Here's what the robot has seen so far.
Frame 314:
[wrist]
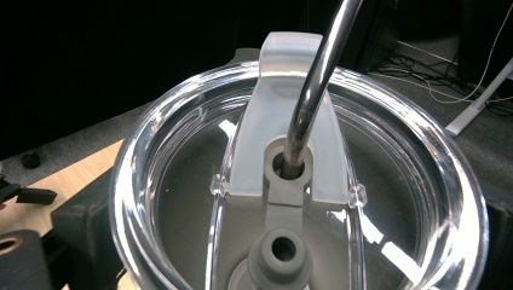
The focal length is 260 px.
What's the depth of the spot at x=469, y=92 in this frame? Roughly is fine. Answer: 1.7 m
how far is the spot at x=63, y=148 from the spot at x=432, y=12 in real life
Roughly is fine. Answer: 2.3 m
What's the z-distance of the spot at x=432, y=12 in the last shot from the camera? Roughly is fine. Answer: 1.7 m
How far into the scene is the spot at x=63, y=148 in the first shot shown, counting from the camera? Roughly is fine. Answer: 1.2 m
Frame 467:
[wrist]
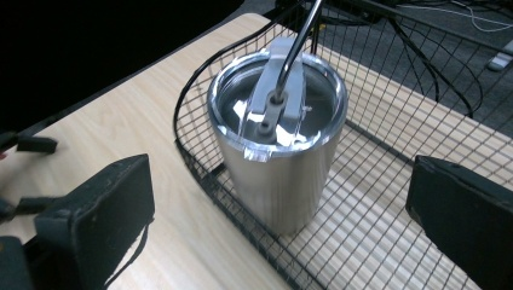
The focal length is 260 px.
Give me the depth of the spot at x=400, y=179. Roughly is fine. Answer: 0.3 m
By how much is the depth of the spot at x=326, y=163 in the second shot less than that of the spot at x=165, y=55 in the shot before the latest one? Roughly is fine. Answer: 1.1 m
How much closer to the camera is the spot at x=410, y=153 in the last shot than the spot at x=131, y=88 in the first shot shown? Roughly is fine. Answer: 0.9 m
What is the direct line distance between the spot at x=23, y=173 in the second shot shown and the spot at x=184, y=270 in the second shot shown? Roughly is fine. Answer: 0.3 m
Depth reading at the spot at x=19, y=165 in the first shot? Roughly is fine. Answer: 1.1 m
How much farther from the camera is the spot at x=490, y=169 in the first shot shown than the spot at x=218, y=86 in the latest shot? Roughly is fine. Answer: 1.1 m
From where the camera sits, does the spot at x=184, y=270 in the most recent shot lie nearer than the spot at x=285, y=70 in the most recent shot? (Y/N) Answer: N
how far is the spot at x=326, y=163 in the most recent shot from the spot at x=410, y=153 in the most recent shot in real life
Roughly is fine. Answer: 0.2 m
